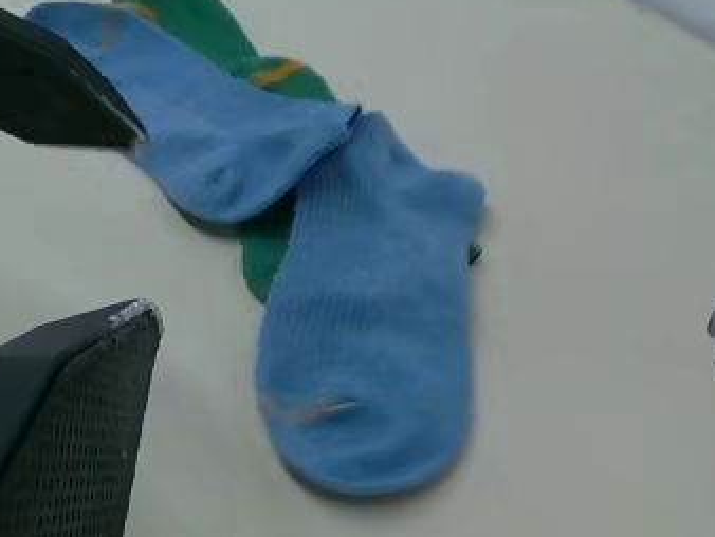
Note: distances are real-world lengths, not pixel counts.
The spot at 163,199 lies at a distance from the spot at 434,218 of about 0.131 m.
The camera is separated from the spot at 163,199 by 0.400 m.
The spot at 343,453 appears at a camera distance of 0.280 m.
